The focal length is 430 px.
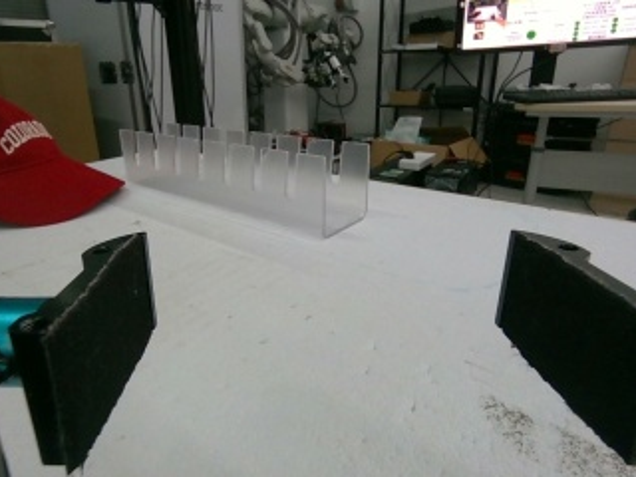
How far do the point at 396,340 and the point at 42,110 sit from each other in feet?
6.319

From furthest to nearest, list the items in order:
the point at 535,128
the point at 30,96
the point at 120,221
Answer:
1. the point at 535,128
2. the point at 30,96
3. the point at 120,221

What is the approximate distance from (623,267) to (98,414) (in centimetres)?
33.6

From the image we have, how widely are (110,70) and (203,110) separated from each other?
953 mm

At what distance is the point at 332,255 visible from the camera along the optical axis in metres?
0.322

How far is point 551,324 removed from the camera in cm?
9.0

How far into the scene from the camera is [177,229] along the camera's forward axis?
0.370 metres

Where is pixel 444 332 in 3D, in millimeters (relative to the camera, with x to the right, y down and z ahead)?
(65, 49, 232)

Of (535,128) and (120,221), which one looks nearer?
(120,221)

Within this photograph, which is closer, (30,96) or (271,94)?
(30,96)

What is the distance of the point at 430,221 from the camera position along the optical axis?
38.6 cm

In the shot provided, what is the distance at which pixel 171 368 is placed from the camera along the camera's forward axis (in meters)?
0.202

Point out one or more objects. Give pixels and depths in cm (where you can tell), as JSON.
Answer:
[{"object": "clear slotted rack", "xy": [251, 173]}, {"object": "white desk", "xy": [336, 328], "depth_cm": 23.4}]

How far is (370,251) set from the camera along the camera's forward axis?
327 mm

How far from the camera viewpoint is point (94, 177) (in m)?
0.444

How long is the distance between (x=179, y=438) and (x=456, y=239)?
256 mm

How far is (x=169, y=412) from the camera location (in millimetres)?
177

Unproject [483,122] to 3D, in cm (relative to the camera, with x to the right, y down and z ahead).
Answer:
(104.7, -74.1, 284.0)
